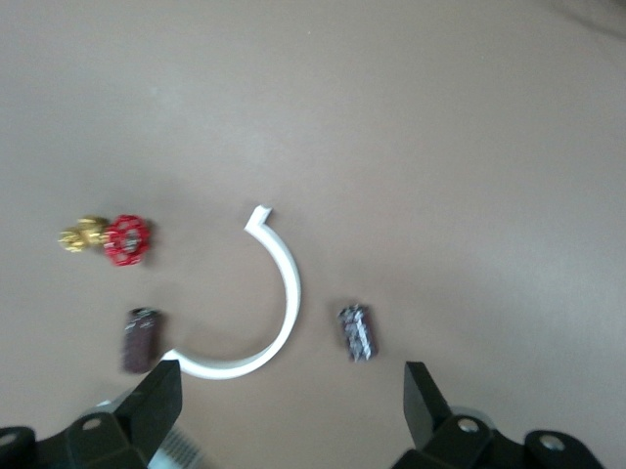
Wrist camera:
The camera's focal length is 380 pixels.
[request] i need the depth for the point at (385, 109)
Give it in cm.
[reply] 36.0 centimetres
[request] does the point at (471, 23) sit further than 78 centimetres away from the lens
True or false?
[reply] False
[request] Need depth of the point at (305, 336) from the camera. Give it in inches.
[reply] 15.2 inches
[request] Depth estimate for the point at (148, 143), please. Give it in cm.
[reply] 38.7 centimetres
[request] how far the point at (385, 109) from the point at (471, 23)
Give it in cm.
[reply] 10.9 centimetres
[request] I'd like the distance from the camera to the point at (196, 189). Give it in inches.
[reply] 15.2 inches
